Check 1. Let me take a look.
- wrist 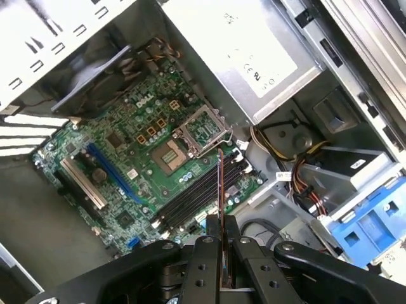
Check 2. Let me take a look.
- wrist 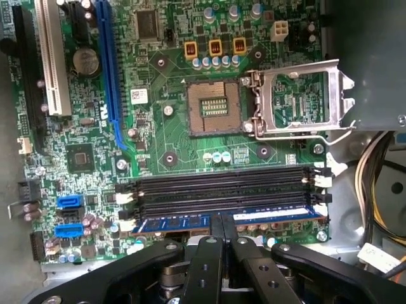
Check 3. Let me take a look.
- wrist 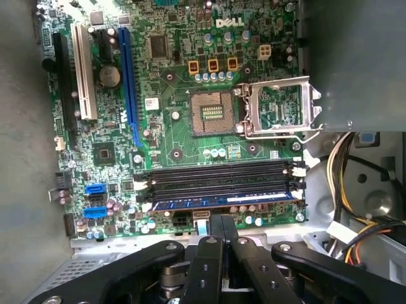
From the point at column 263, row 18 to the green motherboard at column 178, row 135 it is 5 inches.
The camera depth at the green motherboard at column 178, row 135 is 10 inches.
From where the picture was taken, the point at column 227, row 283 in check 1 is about 5 inches away.
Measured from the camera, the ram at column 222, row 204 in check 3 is 9 inches away.
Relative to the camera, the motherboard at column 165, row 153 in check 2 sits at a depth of 8 inches.
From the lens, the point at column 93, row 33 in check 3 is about 9 inches away.
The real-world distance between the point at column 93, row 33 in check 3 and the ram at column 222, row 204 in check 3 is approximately 8 inches.
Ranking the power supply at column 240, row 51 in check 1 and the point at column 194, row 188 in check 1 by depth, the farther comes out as the point at column 194, row 188 in check 1.
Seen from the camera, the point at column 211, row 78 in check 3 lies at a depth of 9 inches.
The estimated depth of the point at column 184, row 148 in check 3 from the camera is 10 inches.
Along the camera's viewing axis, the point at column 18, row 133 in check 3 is 8 inches out.
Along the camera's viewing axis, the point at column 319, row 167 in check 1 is 11 inches out.
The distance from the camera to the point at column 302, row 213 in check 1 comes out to 10 inches.
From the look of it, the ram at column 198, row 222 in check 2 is 7 inches from the camera.
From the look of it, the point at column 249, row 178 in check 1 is 15 inches from the camera.
